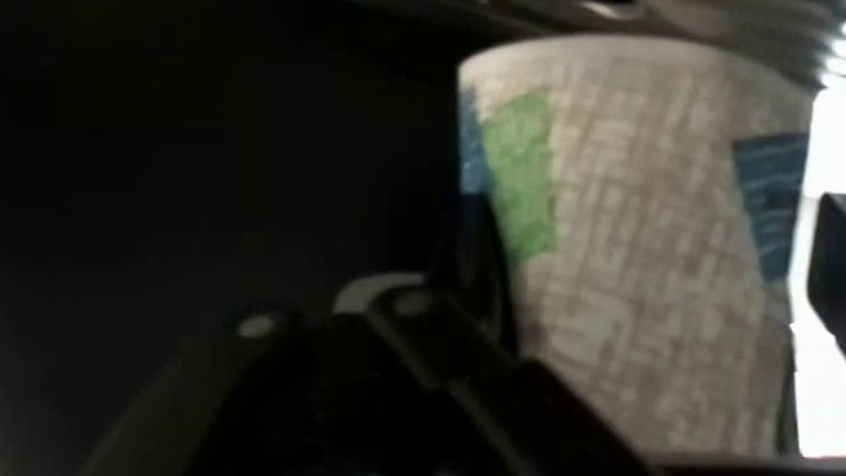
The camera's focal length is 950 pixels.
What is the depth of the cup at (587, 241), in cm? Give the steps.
Actual span ≈ 5.3 cm
Endpoints: (461, 235), (790, 252)
Apparent span = sqrt((790 - 461)^2 + (252 - 235)^2) = 329 px
Depth = focal length * actual span / apparent span = 950 * 5.3 / 329 = 15.3 cm
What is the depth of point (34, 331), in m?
0.20
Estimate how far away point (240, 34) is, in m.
0.20
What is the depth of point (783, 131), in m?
0.15
